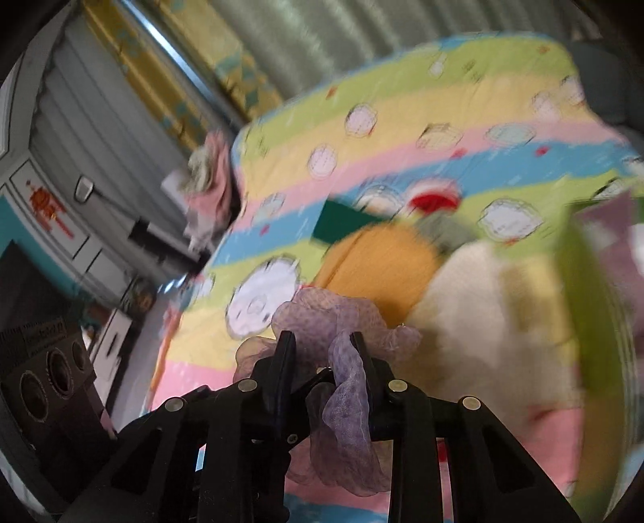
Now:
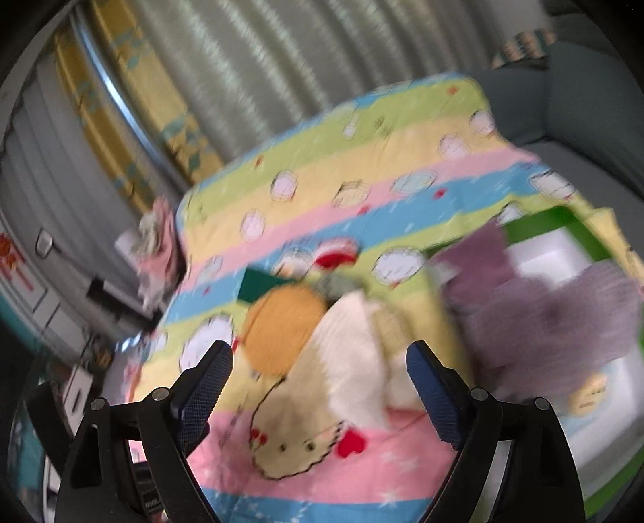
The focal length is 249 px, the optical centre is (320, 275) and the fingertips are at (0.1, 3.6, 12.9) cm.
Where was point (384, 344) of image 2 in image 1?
[519, 313]
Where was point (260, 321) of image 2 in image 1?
[349, 265]
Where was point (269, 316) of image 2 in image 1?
[364, 259]
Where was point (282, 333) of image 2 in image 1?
[383, 283]
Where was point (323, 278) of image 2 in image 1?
[428, 221]
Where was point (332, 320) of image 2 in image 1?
[454, 274]
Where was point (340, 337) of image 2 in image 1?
[465, 298]
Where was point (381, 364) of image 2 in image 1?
[515, 339]
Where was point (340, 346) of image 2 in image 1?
[465, 309]
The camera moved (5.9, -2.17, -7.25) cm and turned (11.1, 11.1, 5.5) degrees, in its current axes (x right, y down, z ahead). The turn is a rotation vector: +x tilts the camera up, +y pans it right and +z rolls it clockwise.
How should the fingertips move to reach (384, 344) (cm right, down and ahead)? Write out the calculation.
In image 1: (519, 313)
Lens distortion: too large to triangulate
Estimated depth ≈ 24.0 cm
Right of the camera ≈ 6.6 cm
Down from the camera ≈ 7.0 cm
Offset = (right, down, depth) - fingertips = (6.6, 7.0, 24.0) - (0.1, 3.6, 12.9) = (6.5, 3.4, 11.1) cm
Between the fingers? no
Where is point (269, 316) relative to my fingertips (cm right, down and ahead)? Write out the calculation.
In image 1: (364, 259)
Lens distortion: small
Without the rotation = (364, 259) rotated by (-11.1, -11.1, -5.5) degrees = (316, 306)
Shift in x = 316 - 269 = 47 px
Pixels from centre = 316 - 320 = -4 px
Depth = (focal length * move right - pixels from centre * move ahead) / shift = (249 * 5.9 - (-4) * (-7.25)) / 47 = (1469.1 - 29) / 47 = 1440.1 / 47 = 30.6 cm
Right of the camera = (x - centre x) * depth / focal length = (269 - 320) * 30.6 / 249 = -6.3 cm
Down from the camera = (y - centre y) * depth / focal length = (316 - 275) * 30.6 / 249 = 5.0 cm
Offset = (right, down, depth) - fingertips = (-6.3, 5.0, 30.6) - (0.1, 3.6, 12.9) = (-6.4, 1.4, 17.7) cm
Between the fingers? no
